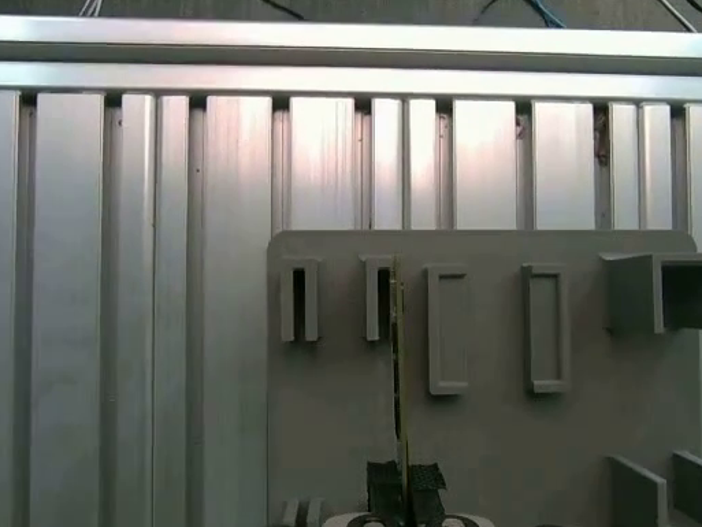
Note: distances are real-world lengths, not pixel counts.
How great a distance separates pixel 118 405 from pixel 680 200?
0.960 feet

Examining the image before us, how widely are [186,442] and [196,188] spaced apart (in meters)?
0.121

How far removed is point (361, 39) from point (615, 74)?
0.128m

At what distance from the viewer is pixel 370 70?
267mm

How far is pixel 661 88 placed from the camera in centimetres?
26.9

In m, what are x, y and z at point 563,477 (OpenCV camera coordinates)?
(0.100, 0.101, 0.248)

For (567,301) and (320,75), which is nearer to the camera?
(567,301)

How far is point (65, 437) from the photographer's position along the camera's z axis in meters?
0.252

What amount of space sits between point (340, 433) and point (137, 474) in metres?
0.097

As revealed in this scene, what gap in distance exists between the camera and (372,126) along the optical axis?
266 mm

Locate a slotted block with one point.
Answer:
(378, 303)

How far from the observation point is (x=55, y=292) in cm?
25.6

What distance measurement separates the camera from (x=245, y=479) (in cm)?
25.2

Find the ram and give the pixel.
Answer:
(400, 352)

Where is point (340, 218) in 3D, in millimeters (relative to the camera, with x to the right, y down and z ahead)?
(-5, -22, 262)

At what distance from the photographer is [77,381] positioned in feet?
0.832

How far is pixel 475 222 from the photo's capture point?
26.3 cm

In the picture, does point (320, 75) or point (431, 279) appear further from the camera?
point (320, 75)
